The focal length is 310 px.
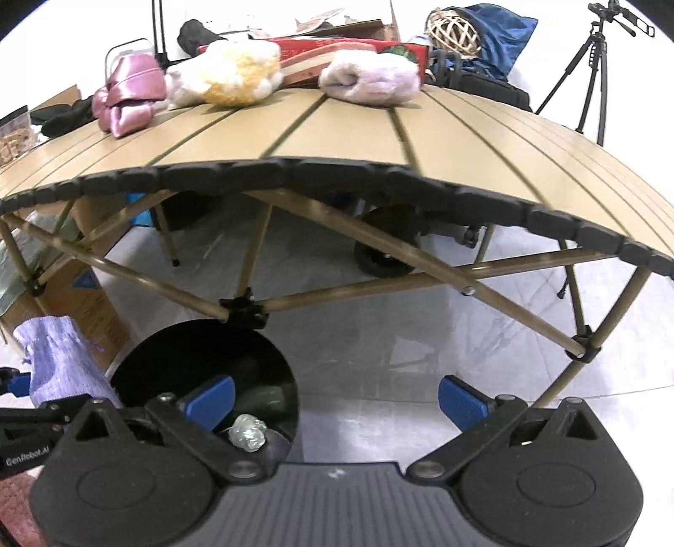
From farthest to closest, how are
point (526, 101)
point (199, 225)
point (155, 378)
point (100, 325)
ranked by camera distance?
point (199, 225) → point (526, 101) → point (100, 325) → point (155, 378)

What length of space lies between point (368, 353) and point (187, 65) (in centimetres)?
59.7

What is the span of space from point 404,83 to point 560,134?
0.31 m

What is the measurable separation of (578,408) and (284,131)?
0.18 meters

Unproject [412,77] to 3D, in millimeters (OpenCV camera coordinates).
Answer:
(60, -185, 201)

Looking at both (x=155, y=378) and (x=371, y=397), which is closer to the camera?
(x=155, y=378)

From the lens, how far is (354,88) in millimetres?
215

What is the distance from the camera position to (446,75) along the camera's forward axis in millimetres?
487

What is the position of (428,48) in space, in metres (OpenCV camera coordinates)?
(0.120, -0.343, 0.301)

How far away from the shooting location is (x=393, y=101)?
221 millimetres

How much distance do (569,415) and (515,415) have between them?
0.065 ft

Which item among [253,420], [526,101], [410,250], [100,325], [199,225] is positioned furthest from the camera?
[199,225]

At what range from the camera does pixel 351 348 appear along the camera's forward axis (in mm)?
664

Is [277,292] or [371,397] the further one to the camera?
[277,292]

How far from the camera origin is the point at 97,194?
0.393ft

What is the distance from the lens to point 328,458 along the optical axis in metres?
0.50

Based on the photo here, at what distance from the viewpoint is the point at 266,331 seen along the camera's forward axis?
68.6 centimetres

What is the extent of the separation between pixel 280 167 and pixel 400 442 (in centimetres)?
52.9

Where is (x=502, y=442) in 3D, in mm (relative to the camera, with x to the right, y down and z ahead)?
(43, 36, 68)

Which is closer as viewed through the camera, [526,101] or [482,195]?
[482,195]

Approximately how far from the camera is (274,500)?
0.05 meters

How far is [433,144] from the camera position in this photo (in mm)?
145

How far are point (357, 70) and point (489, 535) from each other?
0.28m
